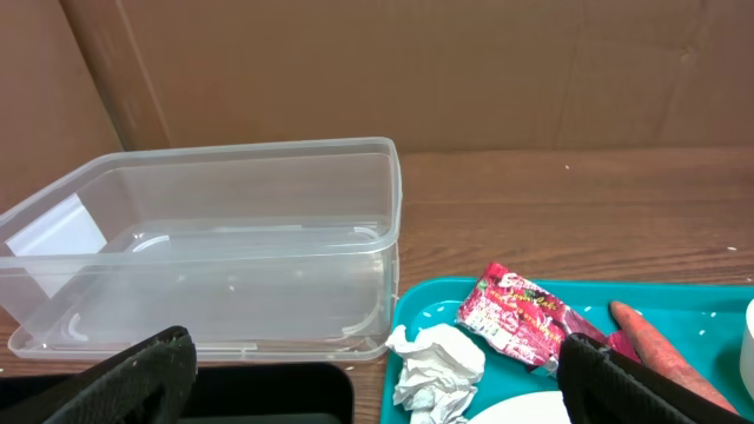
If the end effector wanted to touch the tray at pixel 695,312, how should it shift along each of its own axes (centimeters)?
Right by 25.4 centimeters; down by 13.2 centimeters; forward by 16.6 centimeters
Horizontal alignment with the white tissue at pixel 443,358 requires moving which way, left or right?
Right
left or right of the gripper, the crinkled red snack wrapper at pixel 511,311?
Right
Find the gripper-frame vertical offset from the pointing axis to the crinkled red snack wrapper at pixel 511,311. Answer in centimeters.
Down by 12.4 centimeters
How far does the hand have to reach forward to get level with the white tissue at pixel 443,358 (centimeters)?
10.9 centimeters
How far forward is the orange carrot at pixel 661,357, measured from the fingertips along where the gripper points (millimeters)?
111 millimeters
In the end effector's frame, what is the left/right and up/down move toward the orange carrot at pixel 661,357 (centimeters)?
Right by 18.7 centimeters; down by 12.2 centimeters
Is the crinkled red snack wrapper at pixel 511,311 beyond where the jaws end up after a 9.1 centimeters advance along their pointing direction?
Yes
